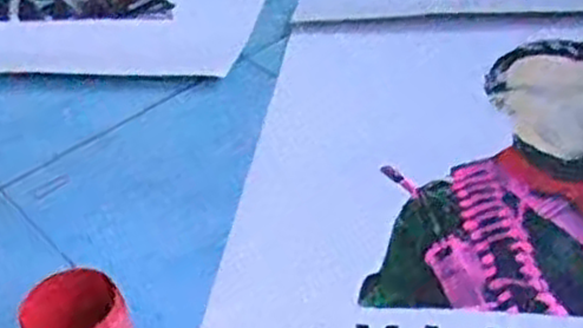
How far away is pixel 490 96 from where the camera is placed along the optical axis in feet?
3.54

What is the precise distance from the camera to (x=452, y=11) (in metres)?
1.29

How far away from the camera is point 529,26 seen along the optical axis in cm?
122.5

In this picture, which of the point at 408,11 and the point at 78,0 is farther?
the point at 78,0

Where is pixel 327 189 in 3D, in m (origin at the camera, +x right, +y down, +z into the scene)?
(0.044, 0.031, 1.000)

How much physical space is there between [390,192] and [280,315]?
22.0cm

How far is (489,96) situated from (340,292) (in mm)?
380

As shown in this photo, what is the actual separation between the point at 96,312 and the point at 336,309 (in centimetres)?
24.3

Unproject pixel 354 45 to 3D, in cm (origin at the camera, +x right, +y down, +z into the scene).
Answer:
(9.7, -18.2, 128.4)

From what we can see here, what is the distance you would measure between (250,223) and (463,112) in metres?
0.32

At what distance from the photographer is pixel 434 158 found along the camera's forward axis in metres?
0.98

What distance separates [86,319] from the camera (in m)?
0.72

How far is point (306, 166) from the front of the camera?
105.3 cm

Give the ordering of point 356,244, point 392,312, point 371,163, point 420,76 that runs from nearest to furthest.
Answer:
point 392,312 < point 356,244 < point 371,163 < point 420,76

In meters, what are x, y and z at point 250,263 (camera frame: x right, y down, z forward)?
(-0.044, 0.108, 0.887)

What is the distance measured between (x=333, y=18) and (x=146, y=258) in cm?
58.0

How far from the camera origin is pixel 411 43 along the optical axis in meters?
1.30

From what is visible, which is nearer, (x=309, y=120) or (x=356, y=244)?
(x=356, y=244)

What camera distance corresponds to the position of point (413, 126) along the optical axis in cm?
105.7

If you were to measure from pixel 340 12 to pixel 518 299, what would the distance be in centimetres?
64.4

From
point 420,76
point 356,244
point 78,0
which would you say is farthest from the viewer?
point 78,0

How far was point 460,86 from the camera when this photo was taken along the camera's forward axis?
1.12 metres
